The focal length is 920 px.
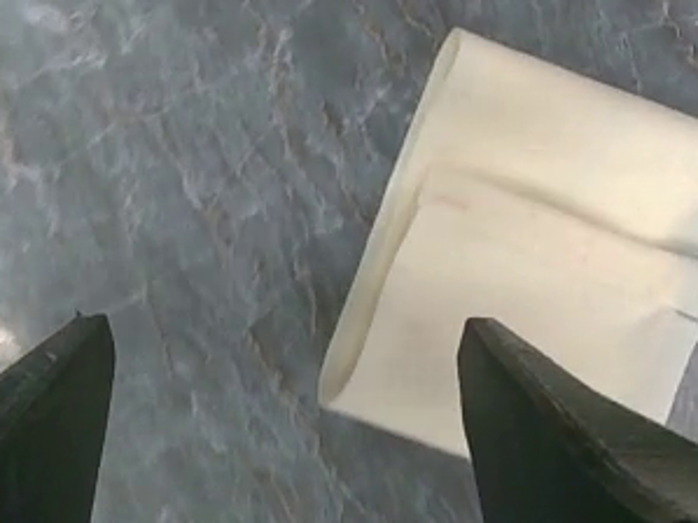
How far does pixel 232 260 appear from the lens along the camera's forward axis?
0.644ft

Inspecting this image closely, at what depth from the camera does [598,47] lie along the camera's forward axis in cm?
20.5

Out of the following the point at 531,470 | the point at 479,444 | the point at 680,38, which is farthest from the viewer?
the point at 680,38

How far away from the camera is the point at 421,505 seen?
217 mm

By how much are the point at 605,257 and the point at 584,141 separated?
26mm

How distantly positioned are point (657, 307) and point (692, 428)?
32 millimetres

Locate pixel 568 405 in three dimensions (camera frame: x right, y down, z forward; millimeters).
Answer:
(25, 16, 106)

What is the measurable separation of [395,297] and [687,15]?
92 millimetres

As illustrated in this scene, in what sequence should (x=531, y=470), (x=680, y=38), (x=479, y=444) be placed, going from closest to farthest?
(x=531, y=470)
(x=479, y=444)
(x=680, y=38)

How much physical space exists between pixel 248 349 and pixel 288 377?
1.1 centimetres

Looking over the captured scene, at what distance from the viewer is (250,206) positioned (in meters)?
0.195

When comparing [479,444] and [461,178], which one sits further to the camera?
[461,178]

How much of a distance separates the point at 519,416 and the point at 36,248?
0.377 ft

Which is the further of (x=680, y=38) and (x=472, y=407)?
(x=680, y=38)

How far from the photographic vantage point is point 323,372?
0.675 feet

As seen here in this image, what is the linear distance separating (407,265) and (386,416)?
36 mm

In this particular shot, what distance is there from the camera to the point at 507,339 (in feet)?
0.437

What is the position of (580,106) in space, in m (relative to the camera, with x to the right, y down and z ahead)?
(0.050, -0.034, 0.200)

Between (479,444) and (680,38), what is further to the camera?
(680,38)

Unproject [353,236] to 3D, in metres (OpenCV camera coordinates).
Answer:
(0.001, -0.006, 0.201)

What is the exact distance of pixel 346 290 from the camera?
20.3cm

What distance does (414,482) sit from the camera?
0.708 ft

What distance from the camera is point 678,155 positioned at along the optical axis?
8.11 inches
